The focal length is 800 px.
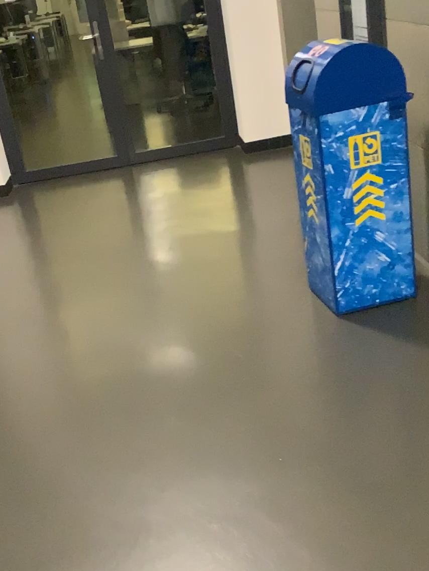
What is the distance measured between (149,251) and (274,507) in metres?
2.43

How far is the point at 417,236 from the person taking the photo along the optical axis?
3.65 meters

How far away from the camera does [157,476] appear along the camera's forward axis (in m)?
2.47

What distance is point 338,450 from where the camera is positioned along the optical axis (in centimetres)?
246

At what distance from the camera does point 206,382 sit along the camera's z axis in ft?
9.75

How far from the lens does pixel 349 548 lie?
2.05 metres

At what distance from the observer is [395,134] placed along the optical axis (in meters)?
3.22

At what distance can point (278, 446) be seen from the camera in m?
2.53

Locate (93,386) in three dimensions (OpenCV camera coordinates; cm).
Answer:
(-47, 39, 308)

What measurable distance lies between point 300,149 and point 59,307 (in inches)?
55.9

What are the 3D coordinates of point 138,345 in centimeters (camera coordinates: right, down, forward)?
(-32, 25, 336)

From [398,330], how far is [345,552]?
4.31 feet

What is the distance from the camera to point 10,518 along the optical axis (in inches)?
93.8

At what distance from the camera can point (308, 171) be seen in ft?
10.9

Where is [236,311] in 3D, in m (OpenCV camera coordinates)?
(0.10, 0.12, 3.55)
